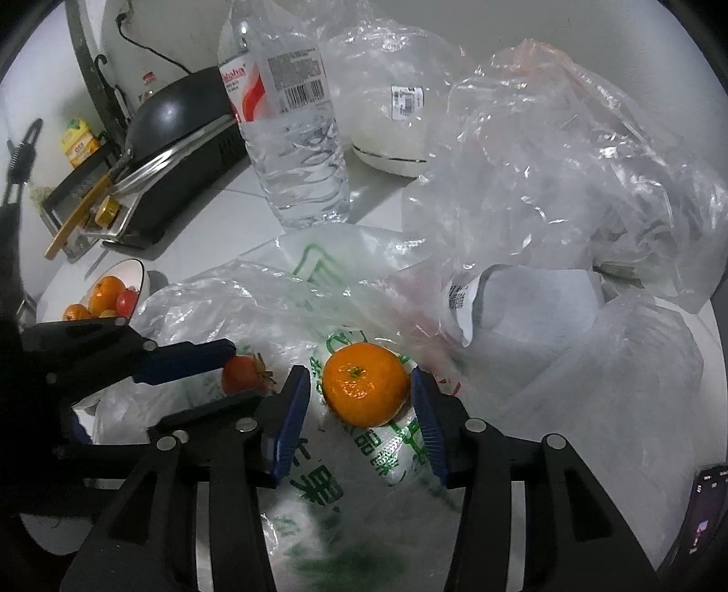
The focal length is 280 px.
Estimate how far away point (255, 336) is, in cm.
16.4
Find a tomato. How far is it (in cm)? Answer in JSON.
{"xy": [244, 373], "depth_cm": 13.3}
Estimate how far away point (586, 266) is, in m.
0.08
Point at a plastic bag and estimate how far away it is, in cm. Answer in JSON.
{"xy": [552, 171], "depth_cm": 7.3}
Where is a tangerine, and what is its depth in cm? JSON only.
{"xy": [365, 381], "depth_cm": 11.3}
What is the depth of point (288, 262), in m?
0.16
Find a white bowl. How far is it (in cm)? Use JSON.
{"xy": [132, 272], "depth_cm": 22.7}
